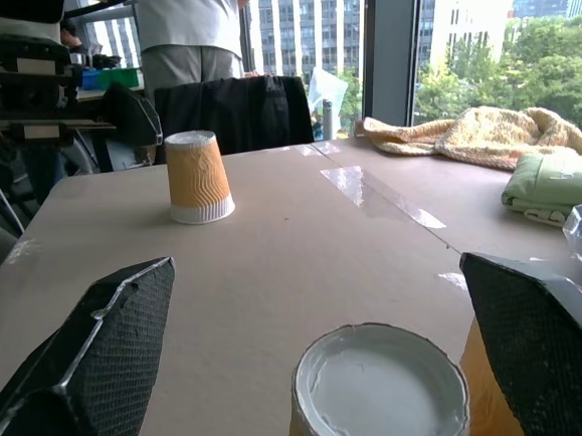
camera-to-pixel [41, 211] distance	491 mm
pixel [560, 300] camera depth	69 mm
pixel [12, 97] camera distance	215 mm
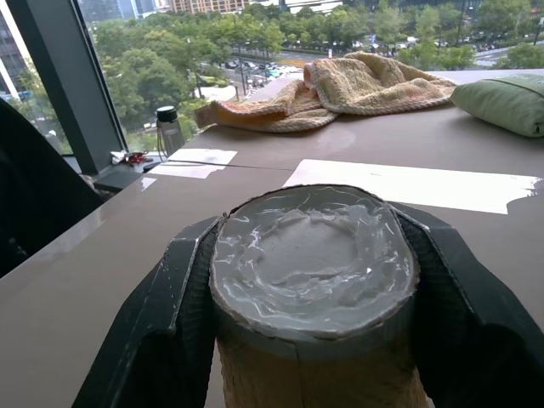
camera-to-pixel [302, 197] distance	96 mm
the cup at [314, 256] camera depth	79 mm
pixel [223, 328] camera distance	70 mm
